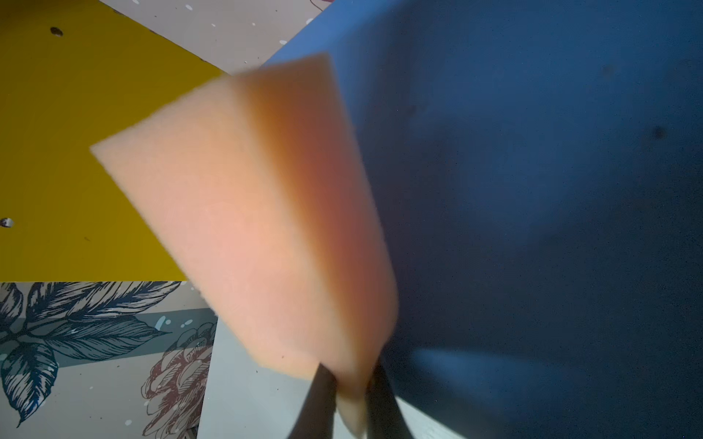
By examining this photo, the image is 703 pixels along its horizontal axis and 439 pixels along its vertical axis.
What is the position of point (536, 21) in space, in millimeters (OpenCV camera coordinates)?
(59, -58, 78)

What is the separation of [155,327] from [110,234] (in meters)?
0.478

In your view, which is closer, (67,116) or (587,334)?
(587,334)

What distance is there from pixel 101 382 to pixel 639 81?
0.787 m

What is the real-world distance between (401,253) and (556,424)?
0.194 feet

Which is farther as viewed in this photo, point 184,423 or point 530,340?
point 184,423

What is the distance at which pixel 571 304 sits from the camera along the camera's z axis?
0.063m

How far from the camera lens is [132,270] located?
0.207 meters

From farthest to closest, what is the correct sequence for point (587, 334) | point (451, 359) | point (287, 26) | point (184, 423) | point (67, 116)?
point (184, 423), point (287, 26), point (67, 116), point (451, 359), point (587, 334)

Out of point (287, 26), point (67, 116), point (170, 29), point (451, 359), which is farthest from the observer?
point (170, 29)

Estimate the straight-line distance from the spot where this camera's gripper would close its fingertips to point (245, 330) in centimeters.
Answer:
4.2

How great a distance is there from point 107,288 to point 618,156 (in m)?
0.715

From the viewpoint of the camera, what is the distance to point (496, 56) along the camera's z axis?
0.085 meters

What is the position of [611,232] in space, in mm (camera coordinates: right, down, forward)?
(64, 4, 60)

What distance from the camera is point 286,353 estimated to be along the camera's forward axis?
0.090 m

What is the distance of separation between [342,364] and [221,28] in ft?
1.612

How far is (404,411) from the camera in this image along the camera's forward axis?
89 mm

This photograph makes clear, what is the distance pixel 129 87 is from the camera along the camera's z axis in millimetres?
203

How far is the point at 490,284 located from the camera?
7.6 cm

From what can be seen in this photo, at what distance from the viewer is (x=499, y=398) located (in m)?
0.071

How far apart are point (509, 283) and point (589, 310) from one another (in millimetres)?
18

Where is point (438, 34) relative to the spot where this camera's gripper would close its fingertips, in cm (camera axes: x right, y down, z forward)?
(3.7, -12.0, 0.7)

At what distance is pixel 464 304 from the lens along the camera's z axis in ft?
0.264

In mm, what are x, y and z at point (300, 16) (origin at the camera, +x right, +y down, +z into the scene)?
(-70, -260, 343)

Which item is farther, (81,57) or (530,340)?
(81,57)

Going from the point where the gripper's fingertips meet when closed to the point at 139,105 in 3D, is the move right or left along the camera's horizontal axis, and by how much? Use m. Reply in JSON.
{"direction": "left", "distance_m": 0.176}

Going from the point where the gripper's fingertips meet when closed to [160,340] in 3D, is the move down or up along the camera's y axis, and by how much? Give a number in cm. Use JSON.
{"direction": "down", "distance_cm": 21.1}
